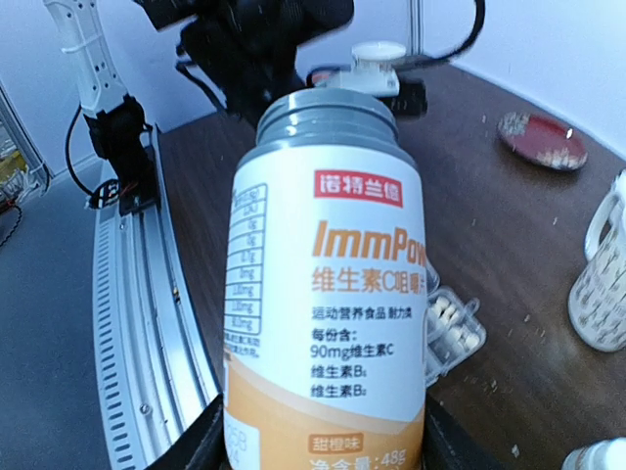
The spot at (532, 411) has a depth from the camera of 20.7 centimetres.
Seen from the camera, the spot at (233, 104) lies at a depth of 23.3 centimetres.
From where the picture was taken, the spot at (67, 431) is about 22.5 centimetres away.
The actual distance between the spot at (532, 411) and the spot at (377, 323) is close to 25.4 centimetres.
